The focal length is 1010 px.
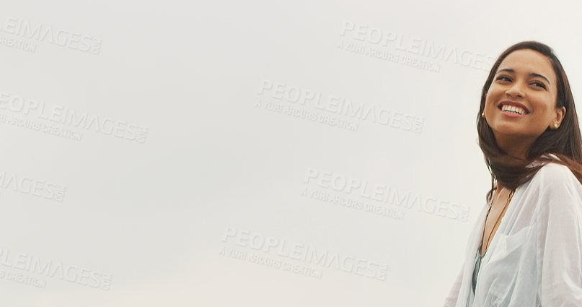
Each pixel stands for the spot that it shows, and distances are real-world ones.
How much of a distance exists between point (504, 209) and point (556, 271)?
375 mm

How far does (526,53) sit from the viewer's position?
3024 mm

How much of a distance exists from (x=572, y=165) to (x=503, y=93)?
12.4 inches

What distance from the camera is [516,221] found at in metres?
2.67

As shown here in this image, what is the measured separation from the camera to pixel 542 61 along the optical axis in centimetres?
300

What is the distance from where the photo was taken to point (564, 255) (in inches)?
98.7

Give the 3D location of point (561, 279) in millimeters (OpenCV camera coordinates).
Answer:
(674, 312, 2467)

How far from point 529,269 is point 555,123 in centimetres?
57

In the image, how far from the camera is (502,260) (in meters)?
2.64

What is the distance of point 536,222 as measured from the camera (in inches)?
103

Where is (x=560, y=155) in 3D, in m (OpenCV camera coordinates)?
(0.77, 0.00, 2.84)

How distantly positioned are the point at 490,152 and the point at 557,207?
0.39 meters

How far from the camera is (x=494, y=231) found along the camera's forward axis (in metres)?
2.82

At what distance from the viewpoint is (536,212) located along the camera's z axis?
263cm

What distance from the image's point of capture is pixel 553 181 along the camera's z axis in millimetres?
2645

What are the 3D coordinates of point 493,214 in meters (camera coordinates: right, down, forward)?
(0.59, 0.18, 2.89)
